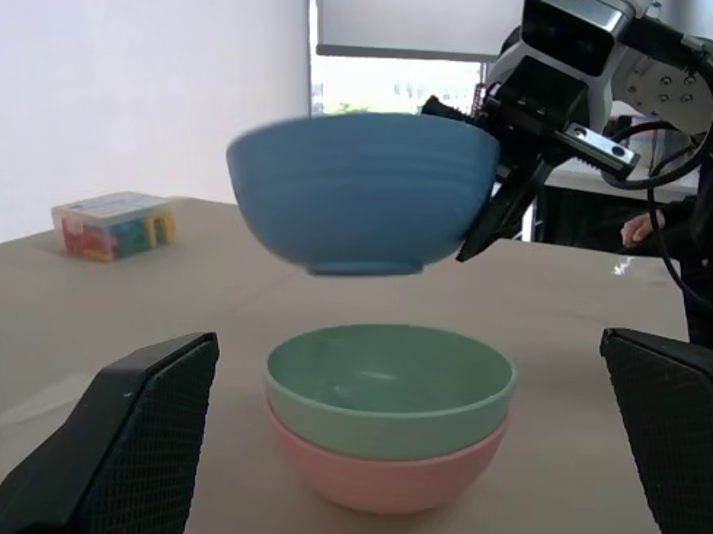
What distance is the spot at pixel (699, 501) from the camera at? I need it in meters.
I'd say 0.072 m.

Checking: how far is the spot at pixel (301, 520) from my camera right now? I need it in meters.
It's 0.282 m away.

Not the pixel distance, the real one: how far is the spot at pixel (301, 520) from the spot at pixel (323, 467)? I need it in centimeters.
4.0 cm

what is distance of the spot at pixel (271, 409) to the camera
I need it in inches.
About 11.2 in from the camera.

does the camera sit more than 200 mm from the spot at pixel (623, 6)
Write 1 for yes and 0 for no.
1

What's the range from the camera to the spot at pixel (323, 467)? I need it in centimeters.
The spot at pixel (323, 467) sits about 26.4 cm away.

